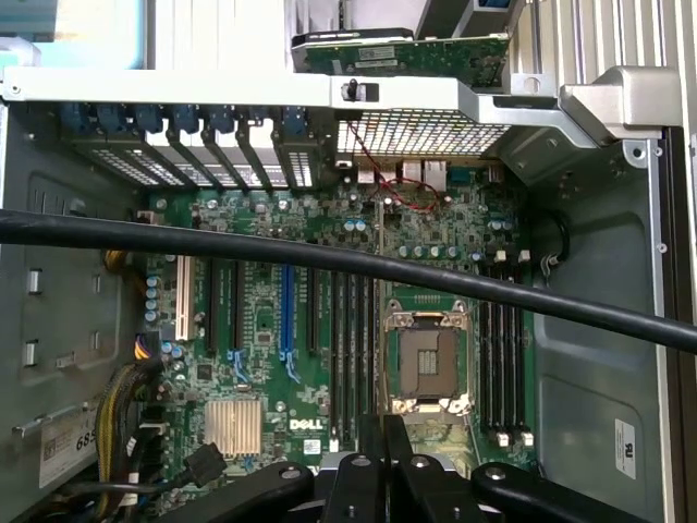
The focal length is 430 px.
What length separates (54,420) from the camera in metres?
0.246

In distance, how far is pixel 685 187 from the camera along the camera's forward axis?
217 mm

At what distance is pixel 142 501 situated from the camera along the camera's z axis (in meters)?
0.306

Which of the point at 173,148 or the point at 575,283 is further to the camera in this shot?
the point at 575,283

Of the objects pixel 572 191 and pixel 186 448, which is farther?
pixel 186 448

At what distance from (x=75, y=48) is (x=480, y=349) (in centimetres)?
40.9

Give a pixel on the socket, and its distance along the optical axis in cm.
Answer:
(428, 365), 35.6 cm

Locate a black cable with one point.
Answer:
[327,256]

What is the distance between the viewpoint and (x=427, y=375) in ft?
1.166

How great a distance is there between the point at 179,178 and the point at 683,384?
0.343 metres

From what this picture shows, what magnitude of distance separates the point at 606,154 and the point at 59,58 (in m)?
0.398

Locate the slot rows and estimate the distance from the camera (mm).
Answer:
(354, 350), 354 mm

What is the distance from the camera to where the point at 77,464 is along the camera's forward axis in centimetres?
27.2

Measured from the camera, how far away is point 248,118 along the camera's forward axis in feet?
0.817

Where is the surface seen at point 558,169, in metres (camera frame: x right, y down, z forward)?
(0.138, -0.063, 0.278)

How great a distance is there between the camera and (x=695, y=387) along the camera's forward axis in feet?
0.689

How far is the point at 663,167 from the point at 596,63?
0.247 m

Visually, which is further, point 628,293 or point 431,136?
point 431,136

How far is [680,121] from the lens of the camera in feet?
0.722

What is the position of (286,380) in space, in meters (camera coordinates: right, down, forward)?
(-0.050, 0.094, 0.351)
